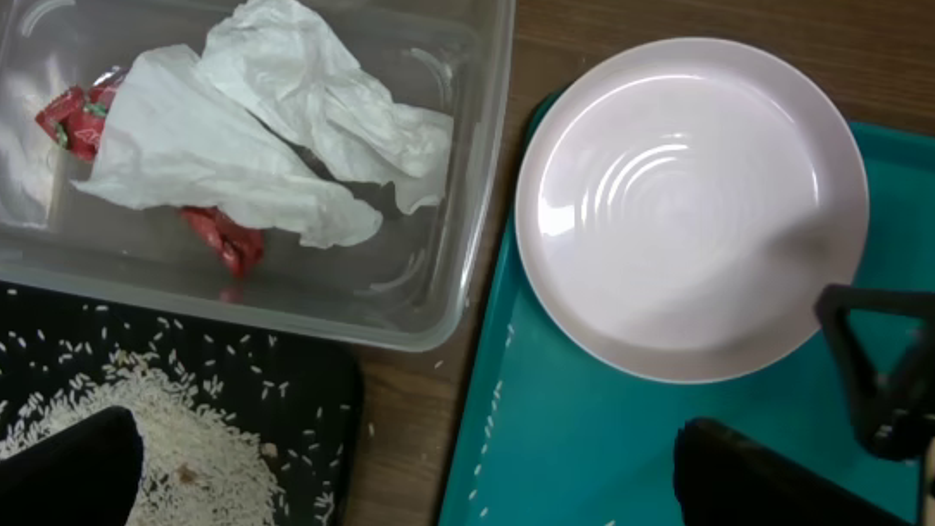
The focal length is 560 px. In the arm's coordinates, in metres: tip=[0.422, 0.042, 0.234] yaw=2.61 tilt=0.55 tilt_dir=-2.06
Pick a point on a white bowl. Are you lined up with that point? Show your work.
White bowl: pixel (694, 194)
Going straight down, the gripper lands at: (417, 353)
Gap right in the image ~ 0.158 m
Gap up in the image ~ 0.082 m
Image right, in the arm's axes = (cos(yaw), sin(yaw)) = (cos(2.61), sin(2.61)) = (-0.862, 0.507)
Image up, in the arm's axes = (-sin(yaw), cos(yaw)) = (-0.507, -0.862)
Move = gap right * image right + gap up * image up = 0.158 * (-0.862, 0.507) + 0.082 * (-0.507, -0.862) = (-0.178, 0.009) m
New position = tip + move = (0.422, 0.042) + (-0.178, 0.009) = (0.244, 0.051) m
Distance to move = sqrt((-0.178)**2 + 0.009**2) = 0.178 m
Lined up (within 0.02 m)? 0.178 >= 0.02, so no
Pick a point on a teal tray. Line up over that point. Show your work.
Teal tray: pixel (559, 482)
Going straight down, the gripper lands at: (417, 353)
Gap right in the image ~ 0.081 m
Gap up in the image ~ -0.083 m
Image right, in the arm's axes = (cos(yaw), sin(yaw)) = (cos(2.61), sin(2.61)) = (-0.862, 0.507)
Image up, in the arm's axes = (-sin(yaw), cos(yaw)) = (-0.507, -0.862)
Move = gap right * image right + gap up * image up = 0.081 * (-0.862, 0.507) + (-0.083) * (-0.507, -0.862) = (-0.028, 0.113) m
New position = tip + move = (0.422, 0.042) + (-0.028, 0.113) = (0.394, 0.155) m
Distance to move = sqrt((-0.028)**2 + 0.113**2) = 0.116 m
Already lined up (within 0.02 m)? 0.116 >= 0.02, so no
